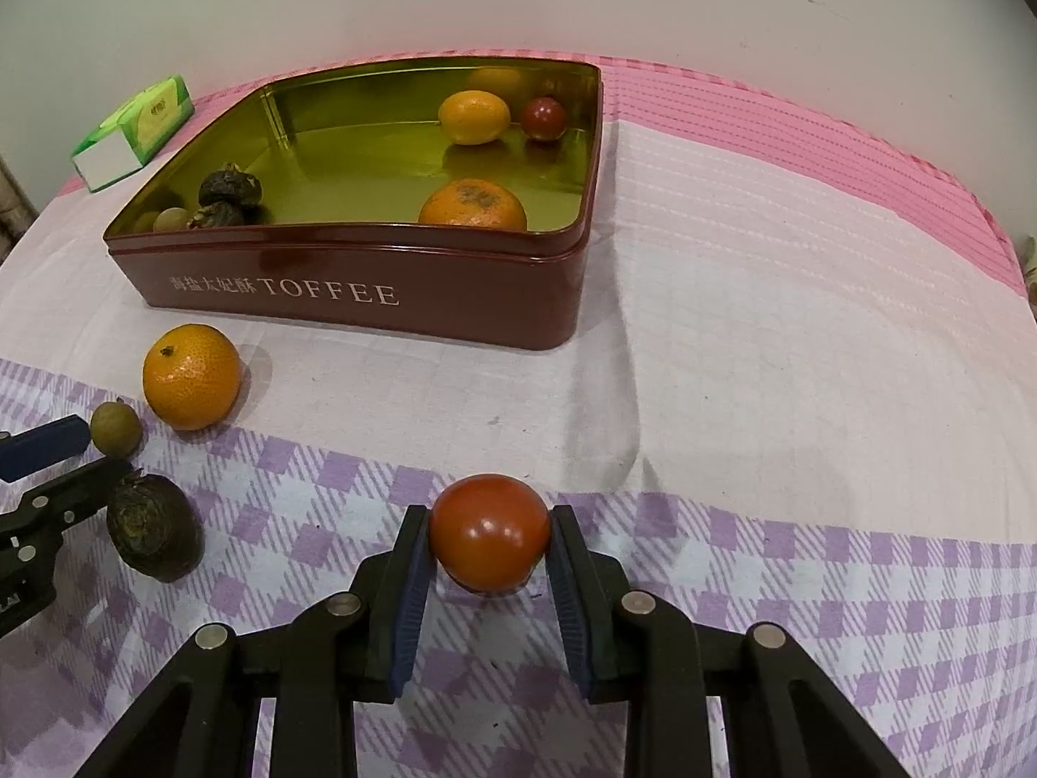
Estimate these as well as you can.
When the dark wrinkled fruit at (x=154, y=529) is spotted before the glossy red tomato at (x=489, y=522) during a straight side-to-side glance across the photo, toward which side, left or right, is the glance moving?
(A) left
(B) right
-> (B)
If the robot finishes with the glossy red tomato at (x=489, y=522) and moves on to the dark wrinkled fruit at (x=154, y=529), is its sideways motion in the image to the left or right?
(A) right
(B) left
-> (B)
